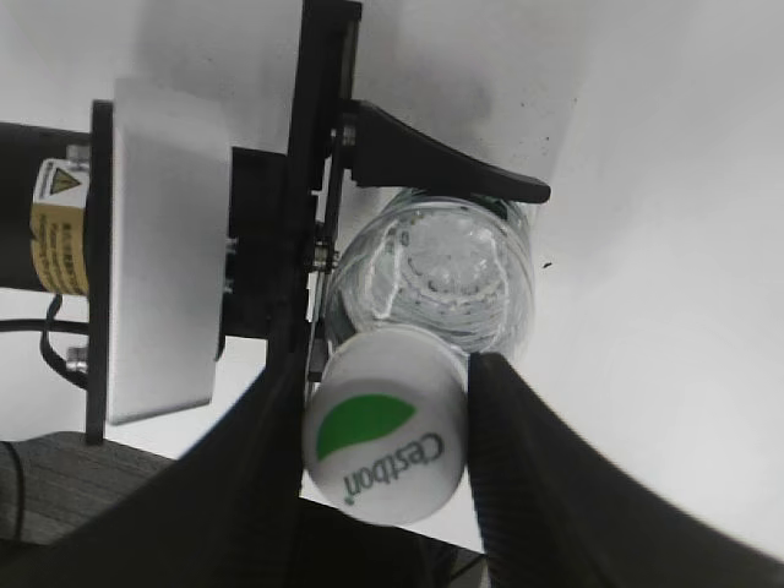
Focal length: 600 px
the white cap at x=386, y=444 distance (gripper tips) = 1.5 cm
